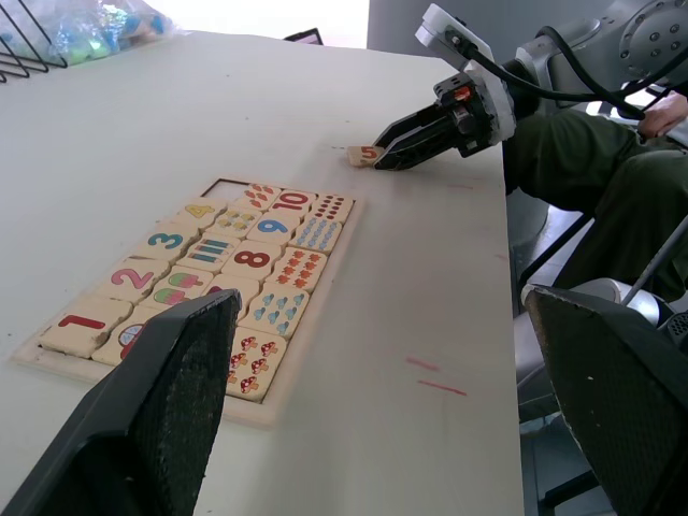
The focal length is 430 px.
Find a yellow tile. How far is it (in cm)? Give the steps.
Location: (125, 333)
Endpoints: (102, 363), (149, 308)
Apparent size = sqrt((149 - 102)^2 + (363 - 308)^2) = 72 px
Actual size: about 3.5 cm
Distance from the camera = focal length * actual size / apparent size = 430 * 3.5 / 72 = 20.9 cm
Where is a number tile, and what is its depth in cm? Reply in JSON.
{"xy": [168, 242], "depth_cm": 26.5}
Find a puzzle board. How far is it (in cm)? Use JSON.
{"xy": [271, 242], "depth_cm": 27.2}
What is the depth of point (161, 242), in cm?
26.5
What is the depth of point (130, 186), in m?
0.324
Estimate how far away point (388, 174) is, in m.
0.370
